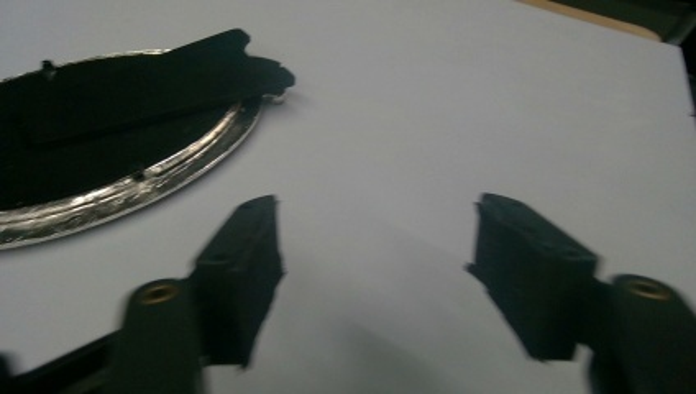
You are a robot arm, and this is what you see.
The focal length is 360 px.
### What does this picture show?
Two dark gripper fingers are held open over a pale, plain surface, with a dark object that has a shiny, curved silvery rim at the upper left.

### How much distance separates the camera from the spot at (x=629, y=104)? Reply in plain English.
From the lens, the spot at (x=629, y=104) is about 10.6 inches away.

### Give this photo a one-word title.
Gripper

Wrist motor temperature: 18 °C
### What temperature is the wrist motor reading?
18 °C

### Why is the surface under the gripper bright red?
It isn't red; it's a pale greyish white.

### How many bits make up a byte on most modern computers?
Eight bits

